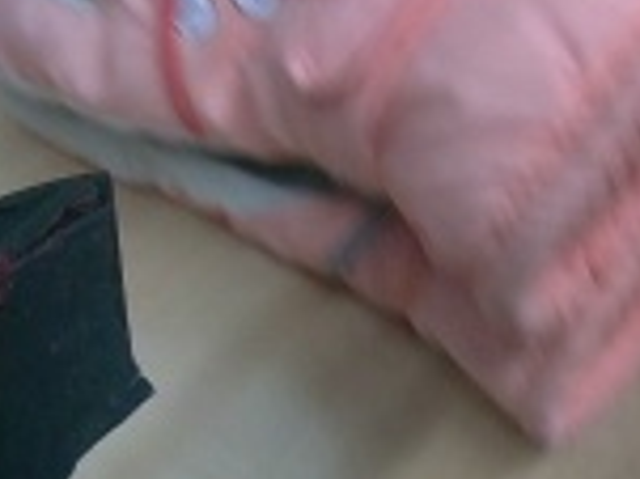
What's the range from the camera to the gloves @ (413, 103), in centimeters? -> 16.1cm.
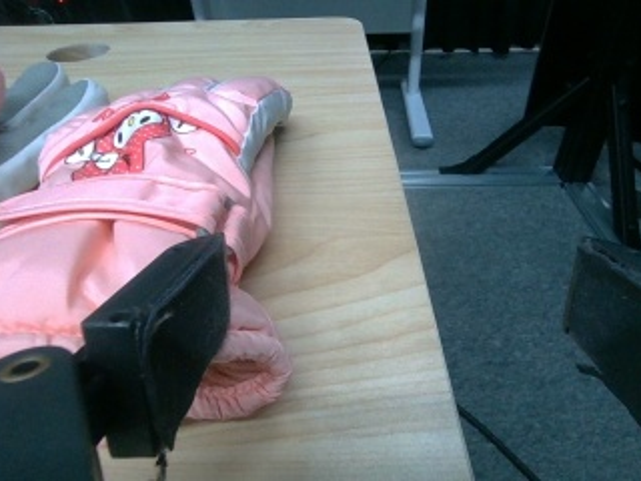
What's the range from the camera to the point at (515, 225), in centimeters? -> 112.6cm.
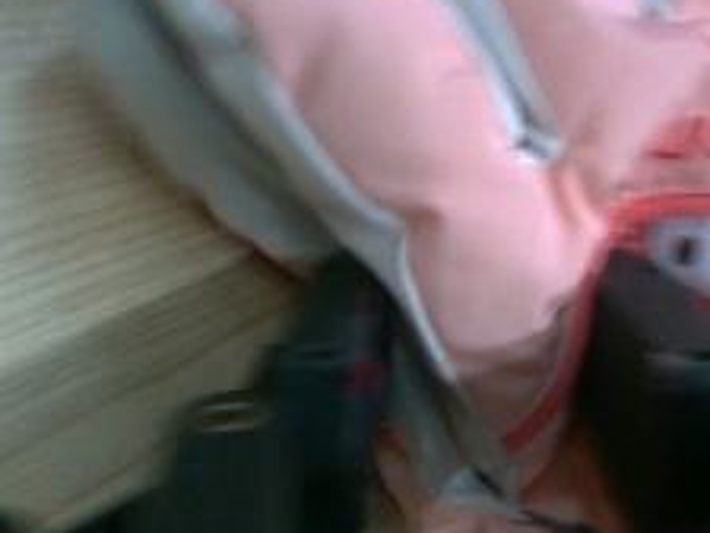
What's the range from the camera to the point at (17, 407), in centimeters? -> 9.3cm.
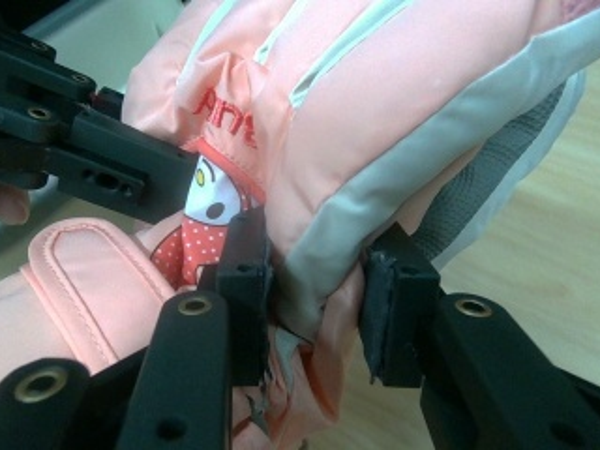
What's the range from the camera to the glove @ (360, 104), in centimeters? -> 6.7cm.
